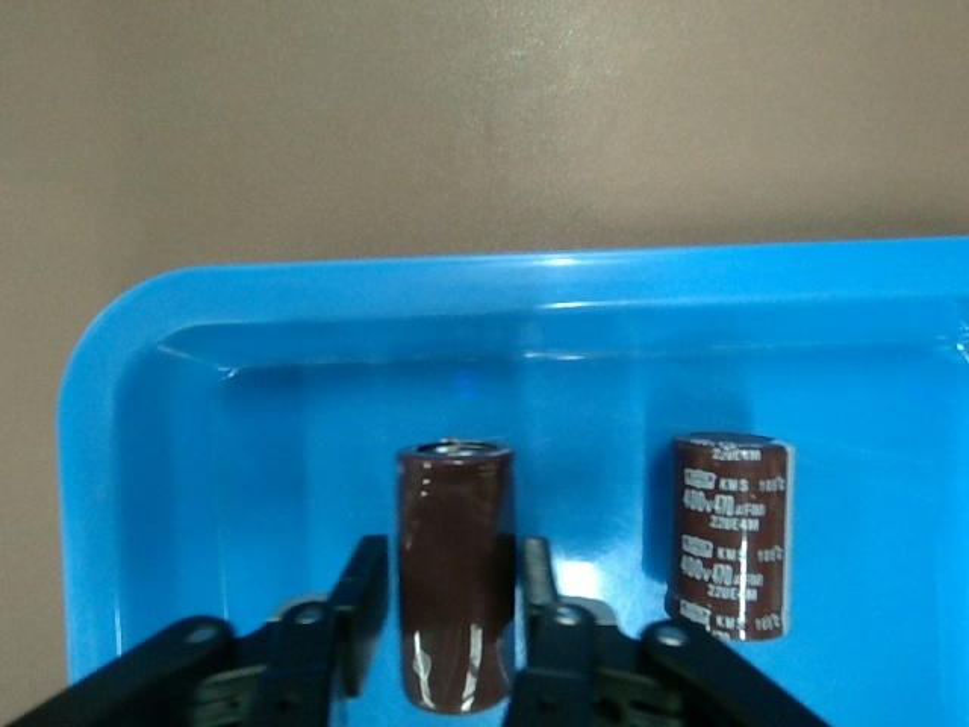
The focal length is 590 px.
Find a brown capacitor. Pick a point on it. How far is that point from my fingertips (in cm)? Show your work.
Where the fingertips would meet: pixel (452, 592), depth ≈ 16.4 cm
Brown capacitor: pixel (456, 576), depth ≈ 13.5 cm
Forward = object depth − fingertip depth = 13.5 − 16.4 = -2.9 cm
Right of the fingertips ≈ 0.3 cm
Down from the fingertips ≈ -1.5 cm
Total distance = √(forward² + right² + down²) = √((-2.9)² + 0.3² + (-1.5)²) = 3.3 cm
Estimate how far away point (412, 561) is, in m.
0.14
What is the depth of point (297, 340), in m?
0.14
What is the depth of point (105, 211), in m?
0.17
